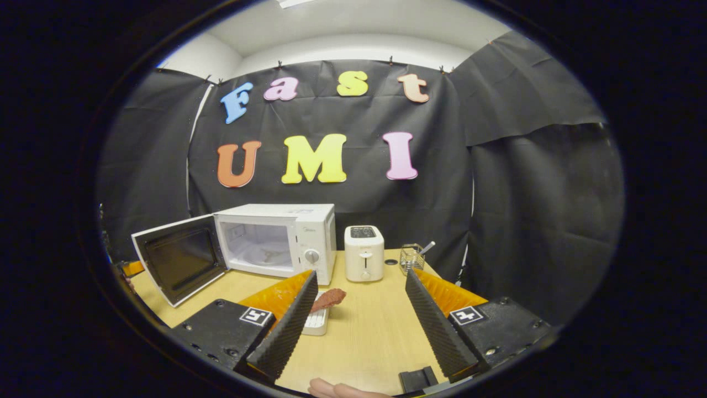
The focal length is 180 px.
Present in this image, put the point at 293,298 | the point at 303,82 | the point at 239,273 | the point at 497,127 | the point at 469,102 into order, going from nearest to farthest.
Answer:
the point at 293,298
the point at 239,273
the point at 497,127
the point at 469,102
the point at 303,82

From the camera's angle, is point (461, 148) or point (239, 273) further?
point (461, 148)

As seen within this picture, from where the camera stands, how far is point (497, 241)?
25.65 inches

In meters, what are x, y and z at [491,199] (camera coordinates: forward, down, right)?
(0.724, -0.023, 0.696)

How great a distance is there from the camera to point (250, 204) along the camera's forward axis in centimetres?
83.5

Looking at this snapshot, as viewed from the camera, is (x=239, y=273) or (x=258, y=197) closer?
(x=239, y=273)

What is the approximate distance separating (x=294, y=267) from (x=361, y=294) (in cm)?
22.7

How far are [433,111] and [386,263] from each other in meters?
0.99

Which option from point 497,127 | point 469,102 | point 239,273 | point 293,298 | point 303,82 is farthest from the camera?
point 303,82

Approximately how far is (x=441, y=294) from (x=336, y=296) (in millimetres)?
305

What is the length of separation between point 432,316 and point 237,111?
1340 mm

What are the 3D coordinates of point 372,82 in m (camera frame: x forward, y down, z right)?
(0.916, -0.898, 0.109)

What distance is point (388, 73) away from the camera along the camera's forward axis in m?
0.91

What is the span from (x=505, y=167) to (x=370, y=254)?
2.492ft

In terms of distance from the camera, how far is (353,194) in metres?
0.93

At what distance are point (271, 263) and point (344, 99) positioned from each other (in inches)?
41.66

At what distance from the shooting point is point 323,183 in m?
0.93

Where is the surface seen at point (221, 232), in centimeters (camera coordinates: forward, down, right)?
(48.8, 11.9, -47.4)

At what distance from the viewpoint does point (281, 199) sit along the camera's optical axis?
923 millimetres

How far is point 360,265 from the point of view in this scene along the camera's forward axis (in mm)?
523

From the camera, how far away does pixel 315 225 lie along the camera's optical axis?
0.47m

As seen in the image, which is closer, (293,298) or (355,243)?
(293,298)

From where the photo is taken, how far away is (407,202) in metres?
0.92
